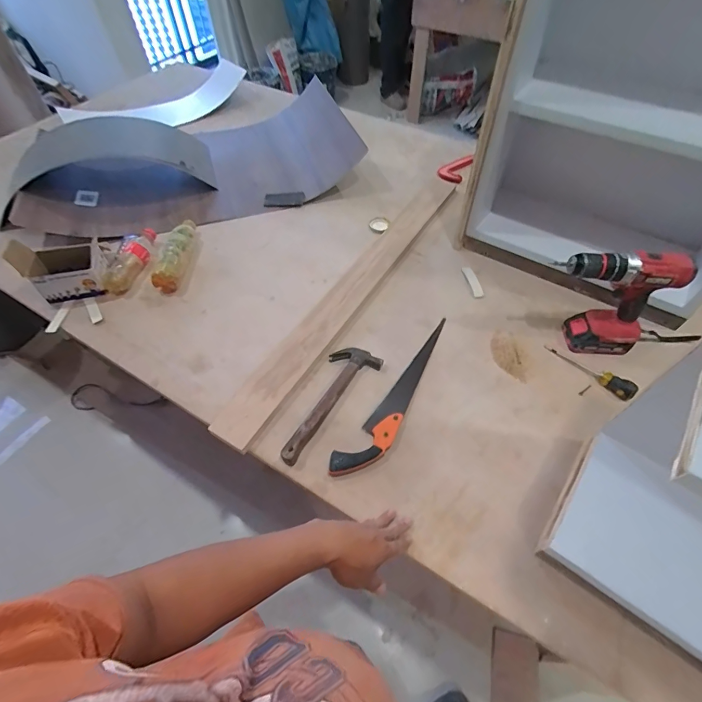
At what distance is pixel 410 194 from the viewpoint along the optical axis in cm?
108.3

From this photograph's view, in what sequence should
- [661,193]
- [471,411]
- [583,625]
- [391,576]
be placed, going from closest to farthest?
[583,625] → [471,411] → [661,193] → [391,576]

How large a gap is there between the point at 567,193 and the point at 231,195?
2.842 ft

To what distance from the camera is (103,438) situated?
1709 millimetres

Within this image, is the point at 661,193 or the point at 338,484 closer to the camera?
the point at 338,484

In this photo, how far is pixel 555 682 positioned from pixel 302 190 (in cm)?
151.1

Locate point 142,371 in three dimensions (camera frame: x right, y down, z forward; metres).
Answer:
(-0.415, 0.041, 0.780)

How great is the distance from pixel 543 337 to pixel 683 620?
484 millimetres

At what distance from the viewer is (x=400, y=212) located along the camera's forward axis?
1.06 m

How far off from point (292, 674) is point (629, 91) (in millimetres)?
1080

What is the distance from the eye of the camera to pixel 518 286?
896mm

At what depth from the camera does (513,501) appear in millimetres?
616

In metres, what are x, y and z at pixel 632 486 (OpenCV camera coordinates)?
(0.420, 0.203, 0.584)

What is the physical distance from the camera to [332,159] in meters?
1.09

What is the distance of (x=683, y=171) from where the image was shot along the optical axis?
820mm

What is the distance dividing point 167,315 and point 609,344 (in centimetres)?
92.0

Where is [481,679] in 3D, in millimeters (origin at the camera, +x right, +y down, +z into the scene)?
(350, 881, 1049)

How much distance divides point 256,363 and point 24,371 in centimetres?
181.0

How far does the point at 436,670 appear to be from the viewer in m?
1.08

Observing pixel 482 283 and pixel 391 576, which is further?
pixel 391 576

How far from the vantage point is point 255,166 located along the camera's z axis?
1.08 m

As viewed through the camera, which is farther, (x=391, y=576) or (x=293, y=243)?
(x=391, y=576)

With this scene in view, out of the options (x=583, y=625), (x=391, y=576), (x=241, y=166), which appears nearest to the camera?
(x=583, y=625)
